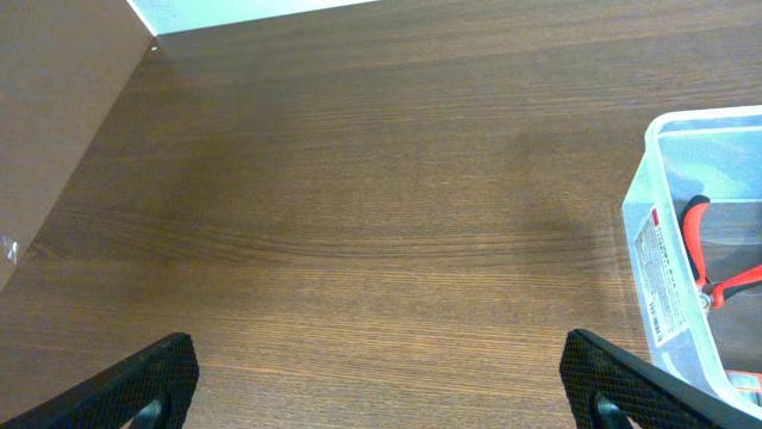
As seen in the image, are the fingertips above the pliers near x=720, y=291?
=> No.
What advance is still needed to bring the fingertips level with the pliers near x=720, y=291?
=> About 15.4 centimeters, forward only.
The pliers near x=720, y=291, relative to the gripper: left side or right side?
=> I'd say right.
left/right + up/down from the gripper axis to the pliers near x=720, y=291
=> The gripper should go 24.5 centimeters to the right and 9.8 centimeters down.
